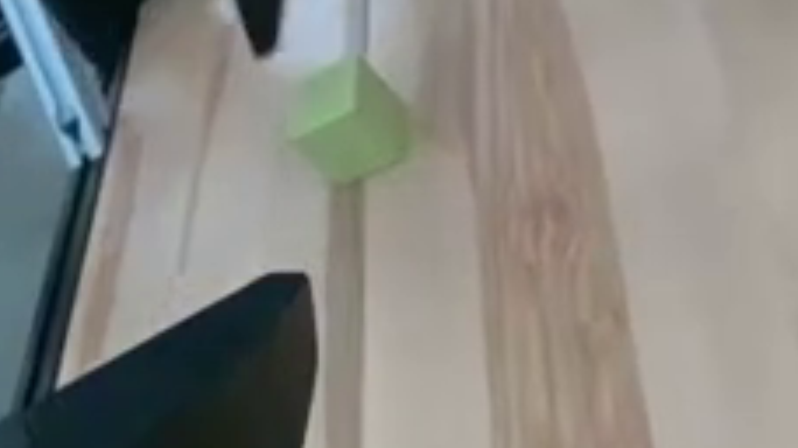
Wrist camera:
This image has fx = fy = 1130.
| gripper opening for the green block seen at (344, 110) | 1.5 inches |
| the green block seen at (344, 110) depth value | 15.4 inches |
